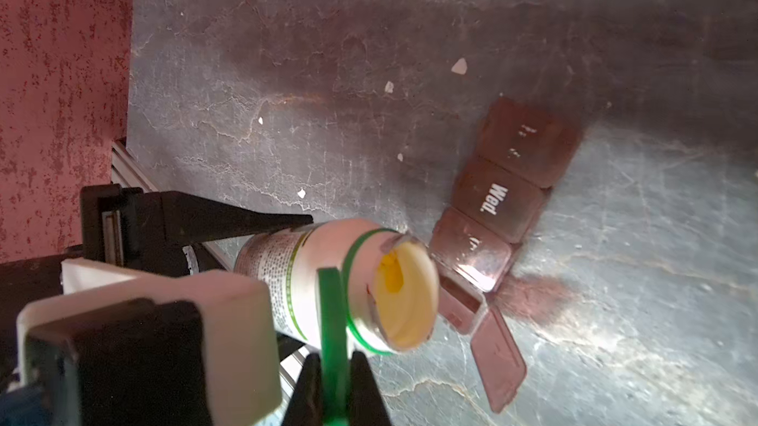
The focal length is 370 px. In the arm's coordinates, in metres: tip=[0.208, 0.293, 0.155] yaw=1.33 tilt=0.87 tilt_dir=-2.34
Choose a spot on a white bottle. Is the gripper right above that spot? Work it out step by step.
White bottle: at (382, 259)
Going straight down, the gripper lands at: (326, 377)
Offset right in the image ≈ -0.010 m, ignoring height (the point only appears right of the landing spot because of the viewpoint)
Offset up in the image ≈ 0.019 m
Image right, in the arm's axes = (cos(yaw), sin(yaw)) = (cos(1.33), sin(1.33)) = (0.238, 0.971)
Image up, in the arm's axes = (-sin(yaw), cos(yaw)) = (-0.971, 0.238)
Move = offset right × image right + offset up × image up = -0.010 × (0.238, 0.971) + 0.019 × (-0.971, 0.238) = (-0.021, -0.005) m
Goal = tip + move = (0.208, 0.293) + (-0.021, -0.005) = (0.187, 0.288) m
Length of the move = √((-0.021)² + (-0.005)²) = 0.022 m
Lined up (within 0.02 m)? 0.022 ≥ 0.02, so no
